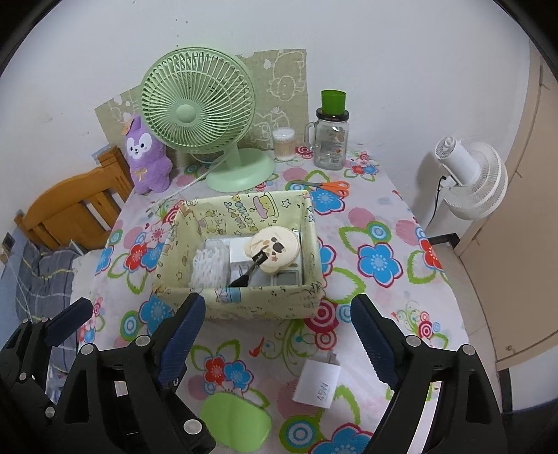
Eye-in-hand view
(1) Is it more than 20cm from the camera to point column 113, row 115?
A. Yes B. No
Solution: A
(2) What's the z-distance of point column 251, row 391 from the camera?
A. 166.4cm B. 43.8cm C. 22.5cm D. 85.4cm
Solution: C
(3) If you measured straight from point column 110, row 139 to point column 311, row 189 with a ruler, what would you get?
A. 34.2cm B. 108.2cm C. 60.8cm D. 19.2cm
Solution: C
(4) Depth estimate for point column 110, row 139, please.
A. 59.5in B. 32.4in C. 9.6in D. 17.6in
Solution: D
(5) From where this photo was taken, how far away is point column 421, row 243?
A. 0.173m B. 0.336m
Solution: B
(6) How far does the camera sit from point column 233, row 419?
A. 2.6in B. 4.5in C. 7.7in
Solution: C
